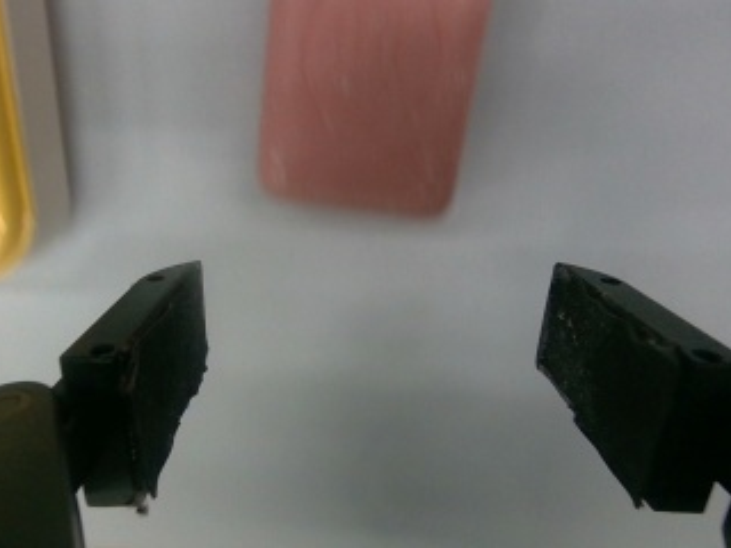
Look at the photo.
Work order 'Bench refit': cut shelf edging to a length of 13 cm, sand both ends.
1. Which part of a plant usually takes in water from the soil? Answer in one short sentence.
The roots usually take in water from the soil.
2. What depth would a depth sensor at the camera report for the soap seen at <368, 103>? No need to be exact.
0.12 metres.
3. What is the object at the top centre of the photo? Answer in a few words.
A pinkish-red rectangular block, perhaps soap
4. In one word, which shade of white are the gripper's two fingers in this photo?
Black
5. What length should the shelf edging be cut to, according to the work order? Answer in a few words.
13 cm
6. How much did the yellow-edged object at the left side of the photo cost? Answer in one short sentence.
The photo doesn't show what it cost, so I can't tell.
